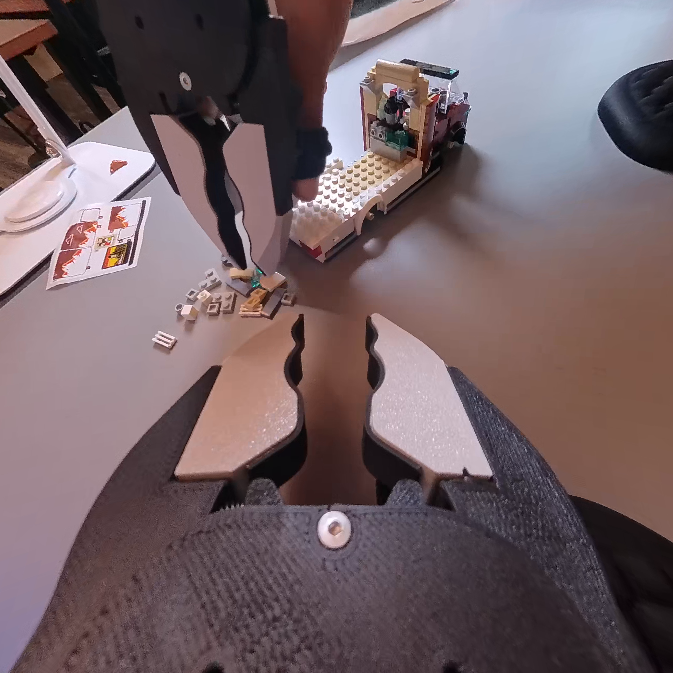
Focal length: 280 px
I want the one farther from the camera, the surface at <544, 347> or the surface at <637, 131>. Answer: The surface at <637, 131>
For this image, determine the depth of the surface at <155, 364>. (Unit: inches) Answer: 7.6 inches
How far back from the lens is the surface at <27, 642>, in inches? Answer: 5.1 inches
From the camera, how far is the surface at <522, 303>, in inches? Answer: 6.7 inches
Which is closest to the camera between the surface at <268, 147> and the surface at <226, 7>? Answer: The surface at <226, 7>
